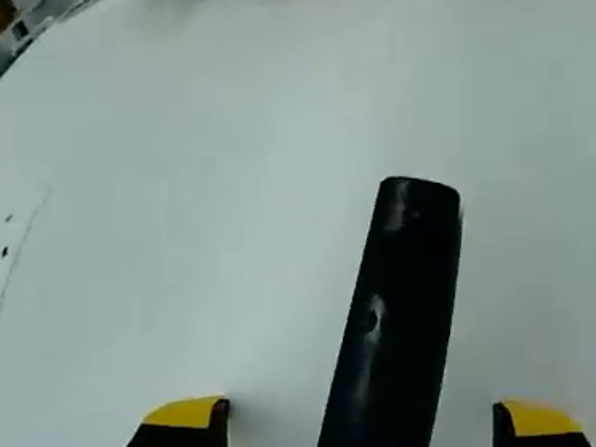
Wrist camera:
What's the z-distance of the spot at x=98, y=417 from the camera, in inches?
5.7 inches.
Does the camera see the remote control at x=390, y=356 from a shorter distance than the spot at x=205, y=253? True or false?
True.
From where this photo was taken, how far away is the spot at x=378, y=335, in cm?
11.5 centimetres.
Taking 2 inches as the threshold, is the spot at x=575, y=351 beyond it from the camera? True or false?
True.
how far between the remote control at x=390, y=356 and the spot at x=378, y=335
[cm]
0.9 centimetres.
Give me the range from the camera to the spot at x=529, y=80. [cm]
20.0 centimetres.
